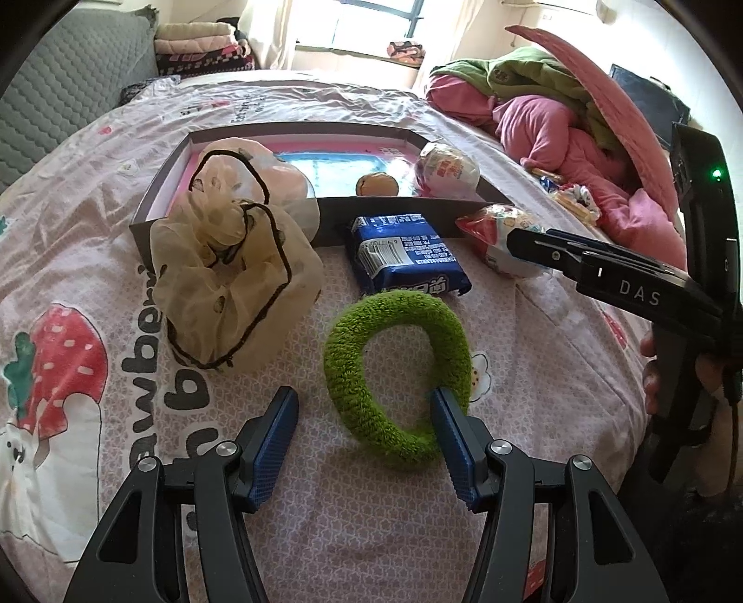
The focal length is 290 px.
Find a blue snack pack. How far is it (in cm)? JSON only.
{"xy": [408, 255], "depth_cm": 15.5}
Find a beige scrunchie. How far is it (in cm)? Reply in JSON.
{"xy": [228, 273], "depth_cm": 12.4}
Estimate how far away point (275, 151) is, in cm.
27.9
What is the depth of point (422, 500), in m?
0.098
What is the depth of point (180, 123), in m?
0.315
